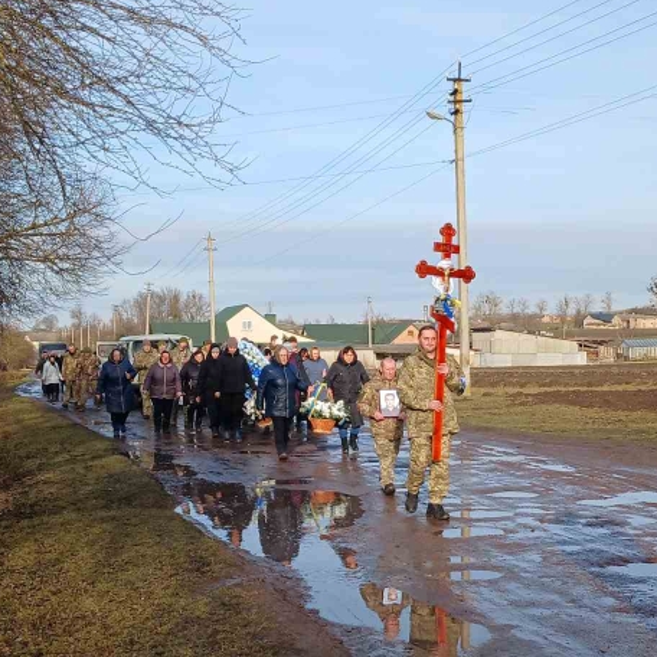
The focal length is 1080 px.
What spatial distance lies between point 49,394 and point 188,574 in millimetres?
35957

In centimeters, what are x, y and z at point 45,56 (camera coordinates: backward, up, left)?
(-821, 198, 206)

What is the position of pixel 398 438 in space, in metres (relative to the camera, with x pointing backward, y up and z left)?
(-13.81, -1.42, -0.90)

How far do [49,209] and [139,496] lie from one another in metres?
3.61

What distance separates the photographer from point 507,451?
18.1 m

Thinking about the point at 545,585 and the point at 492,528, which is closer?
the point at 545,585

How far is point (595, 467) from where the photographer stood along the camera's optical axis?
605 inches

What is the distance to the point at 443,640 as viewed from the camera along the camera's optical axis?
6578mm

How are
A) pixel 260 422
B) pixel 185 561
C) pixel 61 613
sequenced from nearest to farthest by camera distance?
pixel 61 613 < pixel 185 561 < pixel 260 422

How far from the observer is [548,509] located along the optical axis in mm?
11568

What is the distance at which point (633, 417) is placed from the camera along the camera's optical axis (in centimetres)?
2652

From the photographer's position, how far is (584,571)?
27.6 feet

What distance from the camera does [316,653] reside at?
248 inches

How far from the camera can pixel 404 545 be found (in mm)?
9741

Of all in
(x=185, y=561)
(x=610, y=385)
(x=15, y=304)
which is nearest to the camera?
(x=185, y=561)

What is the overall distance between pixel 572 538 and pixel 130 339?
39867 millimetres

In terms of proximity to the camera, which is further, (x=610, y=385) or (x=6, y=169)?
(x=610, y=385)

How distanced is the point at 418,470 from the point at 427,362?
1.22 meters

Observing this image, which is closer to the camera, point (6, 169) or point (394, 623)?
point (394, 623)

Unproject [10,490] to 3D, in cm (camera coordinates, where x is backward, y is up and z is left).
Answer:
(-1491, -221, 429)

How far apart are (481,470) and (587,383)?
125 ft

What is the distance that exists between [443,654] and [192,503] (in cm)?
733

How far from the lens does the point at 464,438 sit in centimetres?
2083
